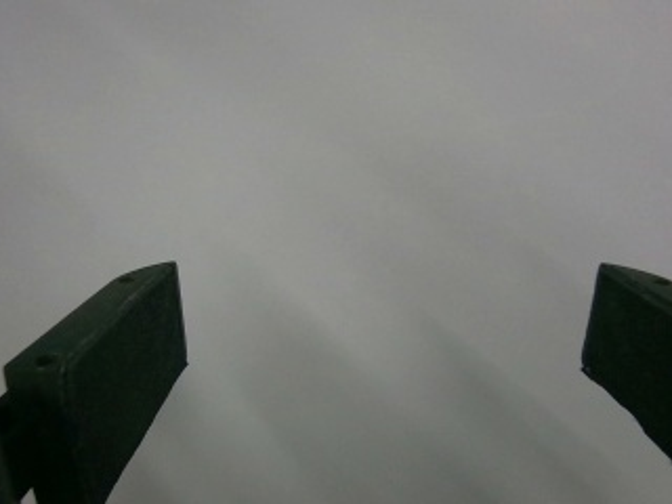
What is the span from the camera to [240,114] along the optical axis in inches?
7.41

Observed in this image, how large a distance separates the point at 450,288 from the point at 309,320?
50 millimetres

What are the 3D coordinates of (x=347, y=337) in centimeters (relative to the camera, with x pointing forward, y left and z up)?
(14.7, -0.4, -2.7)

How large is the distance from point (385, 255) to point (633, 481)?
102mm

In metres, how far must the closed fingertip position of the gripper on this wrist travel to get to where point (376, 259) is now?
0.05

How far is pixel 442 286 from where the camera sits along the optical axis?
6.23 inches

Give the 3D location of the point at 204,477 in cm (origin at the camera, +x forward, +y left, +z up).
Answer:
(12.6, 3.6, -6.2)

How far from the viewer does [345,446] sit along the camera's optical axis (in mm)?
132

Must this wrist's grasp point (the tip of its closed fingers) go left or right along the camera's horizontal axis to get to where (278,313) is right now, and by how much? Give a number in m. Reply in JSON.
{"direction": "left", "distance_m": 0.029}

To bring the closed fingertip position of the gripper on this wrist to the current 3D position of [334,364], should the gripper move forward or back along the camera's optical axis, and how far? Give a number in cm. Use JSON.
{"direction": "forward", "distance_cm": 3.1}

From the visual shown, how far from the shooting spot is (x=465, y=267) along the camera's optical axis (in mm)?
162

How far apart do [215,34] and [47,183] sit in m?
0.10

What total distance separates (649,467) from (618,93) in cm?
16.4

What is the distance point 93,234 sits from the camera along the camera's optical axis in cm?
15.7

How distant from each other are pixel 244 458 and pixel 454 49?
0.649 feet

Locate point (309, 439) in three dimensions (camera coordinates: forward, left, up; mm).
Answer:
(132, 8, -54)

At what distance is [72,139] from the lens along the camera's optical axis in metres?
0.17

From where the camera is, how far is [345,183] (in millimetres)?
176

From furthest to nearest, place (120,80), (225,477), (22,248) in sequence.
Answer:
(120,80), (22,248), (225,477)

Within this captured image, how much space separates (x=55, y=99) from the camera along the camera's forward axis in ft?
0.60

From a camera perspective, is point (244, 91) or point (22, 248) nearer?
point (22, 248)

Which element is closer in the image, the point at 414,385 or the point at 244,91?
the point at 414,385

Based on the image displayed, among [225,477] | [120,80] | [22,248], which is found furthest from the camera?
[120,80]

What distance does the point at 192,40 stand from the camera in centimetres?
20.8

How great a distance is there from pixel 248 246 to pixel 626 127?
0.570ft

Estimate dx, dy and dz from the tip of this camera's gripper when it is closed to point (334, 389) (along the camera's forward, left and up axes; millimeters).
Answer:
(27, 11, -35)
